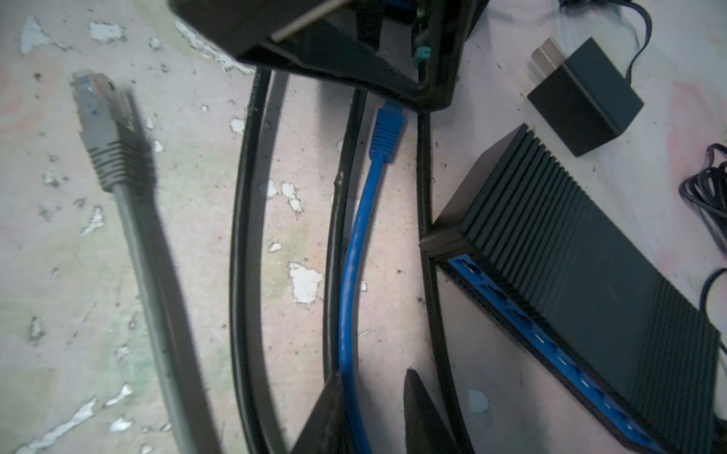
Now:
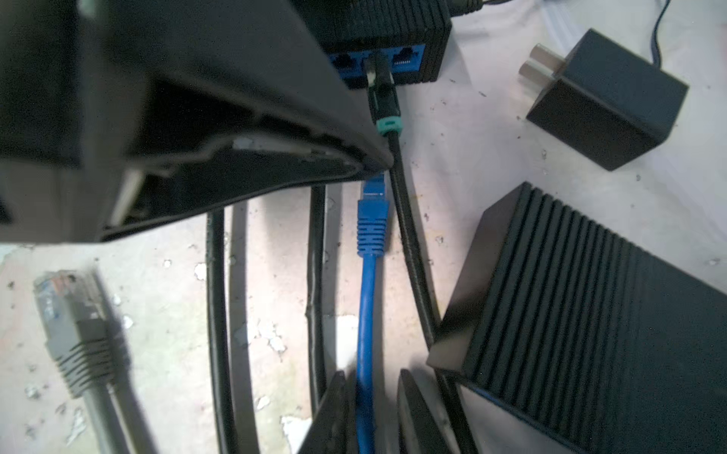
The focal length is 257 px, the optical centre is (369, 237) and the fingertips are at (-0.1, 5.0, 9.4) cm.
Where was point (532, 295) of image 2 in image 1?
[511, 202]
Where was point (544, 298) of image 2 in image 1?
[518, 206]
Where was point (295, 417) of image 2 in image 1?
[301, 266]
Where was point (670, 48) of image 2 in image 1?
[637, 85]
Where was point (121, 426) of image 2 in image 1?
[144, 229]
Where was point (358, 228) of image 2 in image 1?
[374, 130]
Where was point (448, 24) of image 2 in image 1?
[486, 0]
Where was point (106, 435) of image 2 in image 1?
[134, 228]
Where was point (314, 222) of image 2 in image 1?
[352, 116]
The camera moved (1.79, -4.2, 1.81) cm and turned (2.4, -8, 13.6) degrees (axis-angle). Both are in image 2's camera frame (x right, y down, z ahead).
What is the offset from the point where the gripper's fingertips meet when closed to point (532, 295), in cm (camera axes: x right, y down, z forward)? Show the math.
In image 1: (511, 202)
Lens distortion: small
Corrected for the turn = (511, 202) rotated by (-2.4, 8, -13.6) degrees = (548, 171)
Disparity in y = 171 - 295 = -124 px
Pixels from centre = 171 - 237 = -66 px
Depth = (focal length * move down - pixels from centre * move ahead) / disparity = (257 * (-4.2) - (-66) * 1.81) / (-124) = (-1079.4 - (-119.46)) / (-124) = -959.94 / (-124) = 7.7 cm
Right of the camera = (x - centre x) * depth / focal length = (532 - 369) * 7.7 / 257 = 4.9 cm
Down from the camera = (y - centre y) * depth / focal length = (295 - 237) * 7.7 / 257 = 1.7 cm
From the fingertips = (right, down, depth) - fingertips = (4.9, 1.7, 7.7) - (-0.1, 5.0, 9.4) = (5.0, -3.3, -1.7) cm
Between the fingers? no
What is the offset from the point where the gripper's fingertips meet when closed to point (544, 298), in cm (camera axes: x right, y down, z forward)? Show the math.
In image 1: (518, 206)
Lens distortion: small
Corrected for the turn = (518, 206) rotated by (-2.4, 8, -13.6) degrees = (557, 173)
Disparity in y = 173 - 298 = -125 px
Pixels from centre = 173 - 237 = -64 px
Depth = (focal length * move down - pixels from centre * move ahead) / disparity = (257 * (-4.2) - (-64) * 1.81) / (-125) = (-1079.4 - (-115.84)) / (-125) = -963.56 / (-125) = 7.7 cm
Right of the camera = (x - centre x) * depth / focal length = (544 - 369) * 7.7 / 257 = 5.2 cm
Down from the camera = (y - centre y) * depth / focal length = (298 - 237) * 7.7 / 257 = 1.8 cm
From the fingertips = (right, down, depth) - fingertips = (5.2, 1.8, 7.7) - (-0.1, 5.0, 9.4) = (5.3, -3.2, -1.7) cm
Between the fingers? no
